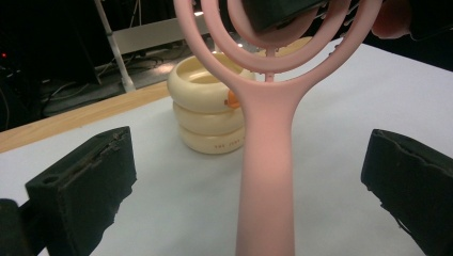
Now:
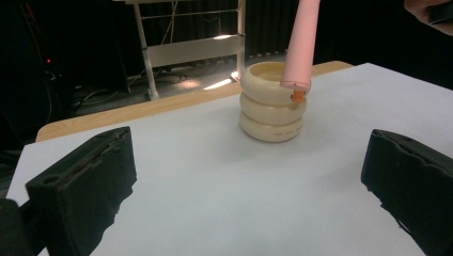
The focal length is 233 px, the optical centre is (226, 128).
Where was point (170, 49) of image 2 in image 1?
[139, 32]
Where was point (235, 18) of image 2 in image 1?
out of view
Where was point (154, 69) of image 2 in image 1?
[125, 56]
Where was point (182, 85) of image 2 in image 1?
[158, 71]
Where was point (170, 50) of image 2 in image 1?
[139, 34]
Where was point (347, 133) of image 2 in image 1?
[309, 133]
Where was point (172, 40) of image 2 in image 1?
[141, 21]
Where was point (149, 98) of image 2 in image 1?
[123, 88]
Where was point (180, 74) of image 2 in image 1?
[155, 58]
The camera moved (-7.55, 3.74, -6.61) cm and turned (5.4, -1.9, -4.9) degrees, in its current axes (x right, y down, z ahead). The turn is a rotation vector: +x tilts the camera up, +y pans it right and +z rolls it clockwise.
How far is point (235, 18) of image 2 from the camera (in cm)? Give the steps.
Same point in image 1: out of view, so can't triangulate
Depth: about 200.0 cm
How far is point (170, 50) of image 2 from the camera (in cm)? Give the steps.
Same point in image 1: (139, 34)
Lens distortion: small
With the camera's turn undone = (139, 34) rotated by (-5.4, 1.9, 4.9) degrees = (157, 53)
Disparity in x = 157 - 170 = -13 px
Pixels from centre = 157 - 226 = -69 px
Depth = (focal length * move right - pixels from centre * move ahead) / disparity = (233 * (-7.55) - (-69) * (-6.61)) / (-13) = (-1759.15 - 456.09) / (-13) = -2215.24 / (-13) = 170.4 cm
